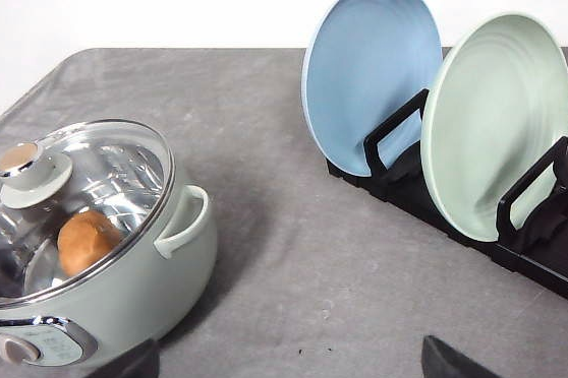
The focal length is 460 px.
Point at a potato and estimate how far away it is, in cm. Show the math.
Position in the image: (87, 241)
Opposite edges: (57, 258), (109, 220)
Size in the image = sqrt((109 - 57)^2 + (258 - 220)^2) = 64 px
Actual size: about 6.3 cm
Distance from the camera = focal length * actual size / size in the image = 460 * 6.3 / 64 = 45.3 cm
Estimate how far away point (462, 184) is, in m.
0.426
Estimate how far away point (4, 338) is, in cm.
39.9
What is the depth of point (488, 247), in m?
0.448
